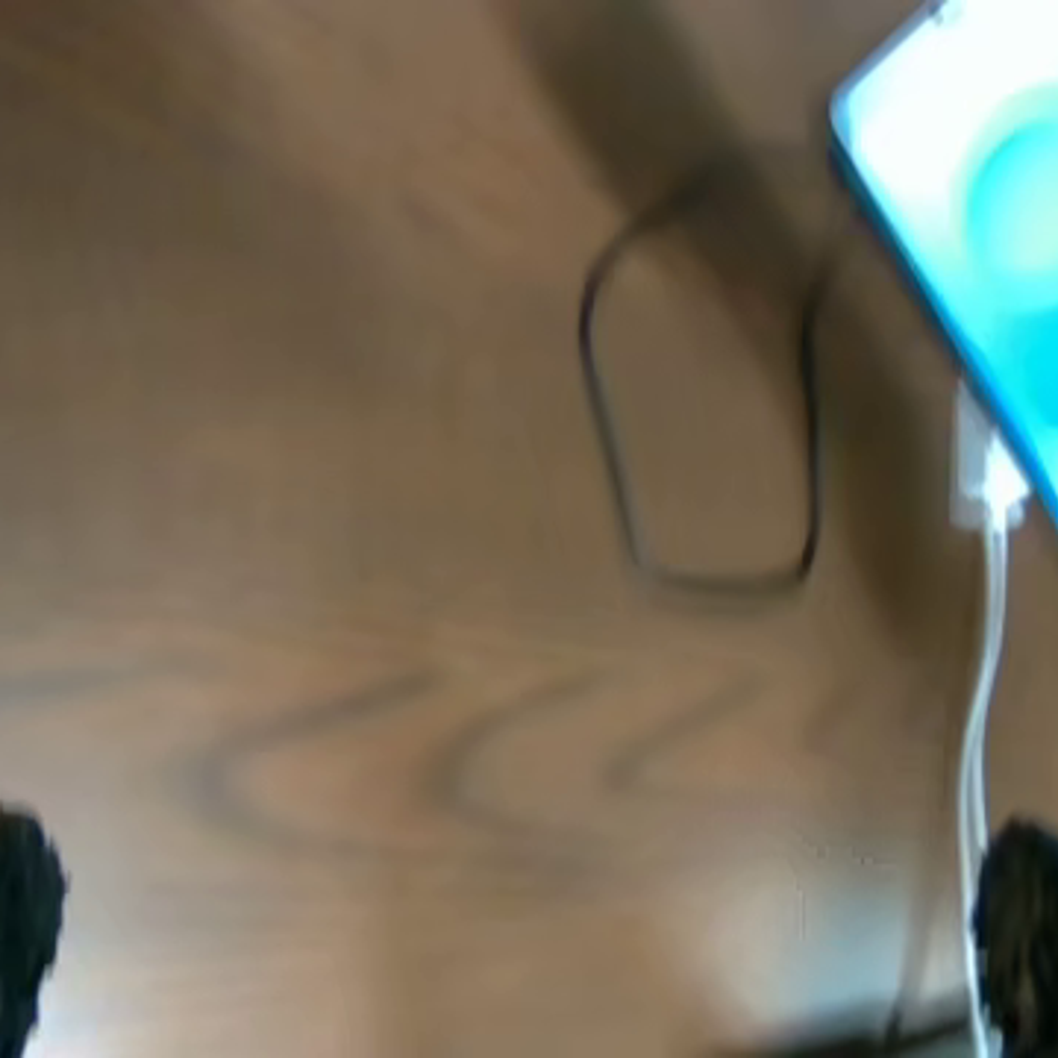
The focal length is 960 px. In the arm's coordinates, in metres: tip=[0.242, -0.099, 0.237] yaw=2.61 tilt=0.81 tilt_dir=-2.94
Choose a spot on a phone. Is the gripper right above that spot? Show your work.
Phone: pixel (1006, 157)
Where the gripper would land: (18, 665)
Offset right in the image ≈ 0.199 m
Offset up in the image ≈ 0.145 m
Image right, in the arm's axes = (cos(yaw), sin(yaw)) = (cos(2.61), sin(2.61)) = (-0.862, 0.507)
Image up, in the arm's axes = (-sin(yaw), cos(yaw)) = (-0.507, -0.862)
Move = offset right × image right + offset up × image up = 0.199 × (-0.862, 0.507) + 0.145 × (-0.507, -0.862) = (-0.245, -0.024) m
Target = tip + move = (0.242, -0.099) + (-0.245, -0.024) = (-0.003, -0.123) m
Distance to move = √((-0.245)² + (-0.024)²) = 0.246 m
Lined up (within 0.02 m)? 0.246 ≥ 0.02, so no
